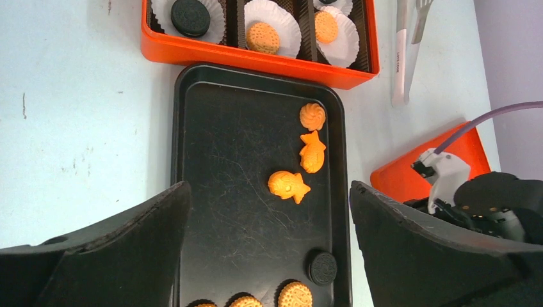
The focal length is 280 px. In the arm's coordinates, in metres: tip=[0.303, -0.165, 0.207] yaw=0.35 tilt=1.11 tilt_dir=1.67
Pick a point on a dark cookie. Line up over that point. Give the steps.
Dark cookie: at (191, 18)
Spot straight below the gripper: (196, 195)
Gap right in the image ≈ -0.022 m
Gap up in the image ≈ 0.208 m
Image right, in the arm's axes = (cos(yaw), sin(yaw)) = (cos(0.35), sin(0.35)) = (0.939, 0.343)
Image up, in the arm's axes = (-sin(yaw), cos(yaw)) = (-0.343, 0.939)
Move = gap right × image right + gap up × image up = -0.022 × (0.939, 0.343) + 0.208 × (-0.343, 0.939) = (-0.092, 0.188) m
Goal = tip + move = (0.303, -0.165) + (-0.092, 0.188) = (0.211, 0.023) m
Length of the move = √((-0.092)² + 0.188²) = 0.209 m
Lined up before moving (within 0.02 m)? 0.209 ≥ 0.02, so no
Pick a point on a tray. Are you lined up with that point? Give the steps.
Tray: at (253, 233)
Spot straight below the gripper: (196, 195)
Gap right in the image ≈ 0.073 m
Gap up in the image ≈ -0.046 m
Image right, in the arm's axes = (cos(yaw), sin(yaw)) = (cos(0.35), sin(0.35)) = (0.939, 0.343)
Image up, in the arm's axes = (-sin(yaw), cos(yaw)) = (-0.343, 0.939)
Move = gap right × image right + gap up × image up = 0.073 × (0.939, 0.343) + (-0.046) × (-0.343, 0.939) = (0.084, -0.018) m
Goal = tip + move = (0.303, -0.165) + (0.084, -0.018) = (0.387, -0.183) m
Length of the move = √(0.084² + (-0.018)²) = 0.086 m
Lined up (within 0.02 m)? 0.086 ≥ 0.02, so no
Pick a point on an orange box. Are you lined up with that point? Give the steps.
Orange box: at (170, 49)
Spot straight below the gripper: (196, 195)
Gap right in the image ≈ -0.044 m
Gap up in the image ≈ 0.151 m
Image right, in the arm's axes = (cos(yaw), sin(yaw)) = (cos(0.35), sin(0.35)) = (0.939, 0.343)
Image up, in the arm's axes = (-sin(yaw), cos(yaw)) = (-0.343, 0.939)
Move = gap right × image right + gap up × image up = -0.044 × (0.939, 0.343) + 0.151 × (-0.343, 0.939) = (-0.093, 0.127) m
Goal = tip + move = (0.303, -0.165) + (-0.093, 0.127) = (0.210, -0.038) m
Length of the move = √((-0.093)² + 0.127²) = 0.157 m
Lined up (within 0.02 m)? 0.157 ≥ 0.02, so no
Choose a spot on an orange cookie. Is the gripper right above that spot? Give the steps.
Orange cookie: at (262, 36)
Spot straight below the gripper: (196, 195)
Gap right in the image ≈ 0.073 m
Gap up in the image ≈ 0.211 m
Image right, in the arm's axes = (cos(yaw), sin(yaw)) = (cos(0.35), sin(0.35)) = (0.939, 0.343)
Image up, in the arm's axes = (-sin(yaw), cos(yaw)) = (-0.343, 0.939)
Move = gap right × image right + gap up × image up = 0.073 × (0.939, 0.343) + 0.211 × (-0.343, 0.939) = (-0.004, 0.223) m
Goal = tip + move = (0.303, -0.165) + (-0.004, 0.223) = (0.299, 0.058) m
Length of the move = √((-0.004)² + 0.223²) = 0.223 m
Lined up (within 0.02 m)? 0.223 ≥ 0.02, so no
